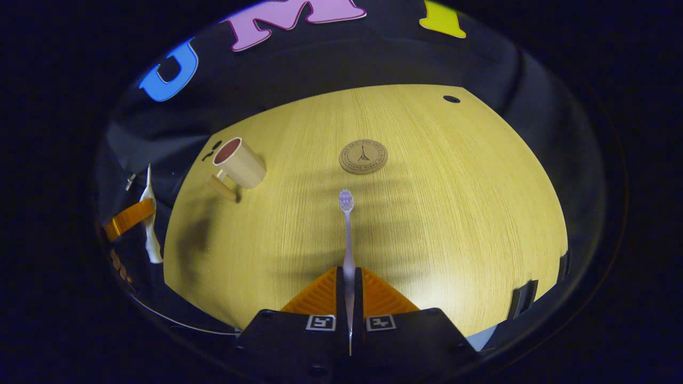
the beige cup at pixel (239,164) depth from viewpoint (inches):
10.9
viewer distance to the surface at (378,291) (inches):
3.9
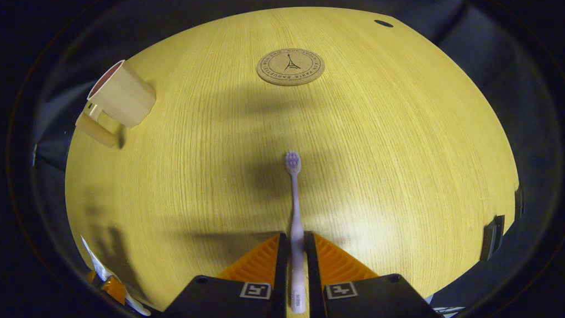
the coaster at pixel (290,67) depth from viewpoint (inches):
8.2
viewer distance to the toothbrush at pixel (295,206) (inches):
5.8
